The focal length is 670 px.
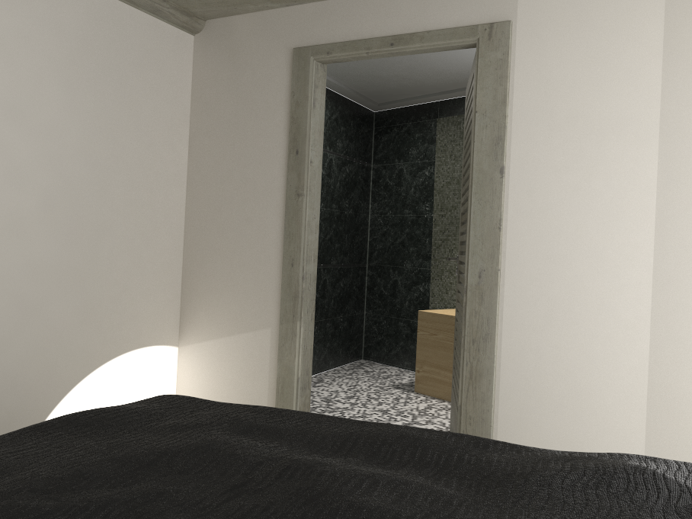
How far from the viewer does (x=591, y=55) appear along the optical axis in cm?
321

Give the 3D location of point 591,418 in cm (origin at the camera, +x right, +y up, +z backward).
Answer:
(122, -80, -322)

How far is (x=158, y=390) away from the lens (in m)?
4.74

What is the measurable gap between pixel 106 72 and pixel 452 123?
134 inches

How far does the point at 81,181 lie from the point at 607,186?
9.63ft

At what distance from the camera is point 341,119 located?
22.5 ft

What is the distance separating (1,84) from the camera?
3619 mm

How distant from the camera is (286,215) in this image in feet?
14.1

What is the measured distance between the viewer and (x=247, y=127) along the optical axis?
4525 mm

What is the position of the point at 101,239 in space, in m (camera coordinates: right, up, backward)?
(-1.43, 0.12, -4.24)

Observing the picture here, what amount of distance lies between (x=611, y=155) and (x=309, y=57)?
1.99 meters

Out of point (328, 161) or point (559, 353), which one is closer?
point (559, 353)

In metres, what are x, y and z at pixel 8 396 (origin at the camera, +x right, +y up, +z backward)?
(-1.72, -0.71, -3.77)

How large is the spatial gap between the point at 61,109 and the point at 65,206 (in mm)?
532

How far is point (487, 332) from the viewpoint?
3459 mm

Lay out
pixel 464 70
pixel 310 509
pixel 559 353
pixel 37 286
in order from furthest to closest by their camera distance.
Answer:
1. pixel 464 70
2. pixel 37 286
3. pixel 559 353
4. pixel 310 509

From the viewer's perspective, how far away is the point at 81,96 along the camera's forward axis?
13.3 feet

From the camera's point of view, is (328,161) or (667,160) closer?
(667,160)

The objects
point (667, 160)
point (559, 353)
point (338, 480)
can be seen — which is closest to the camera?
point (338, 480)

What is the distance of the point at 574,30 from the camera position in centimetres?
325

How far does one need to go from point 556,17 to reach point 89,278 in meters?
3.03

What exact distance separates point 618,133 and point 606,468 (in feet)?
7.06

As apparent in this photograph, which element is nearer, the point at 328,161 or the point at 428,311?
the point at 428,311
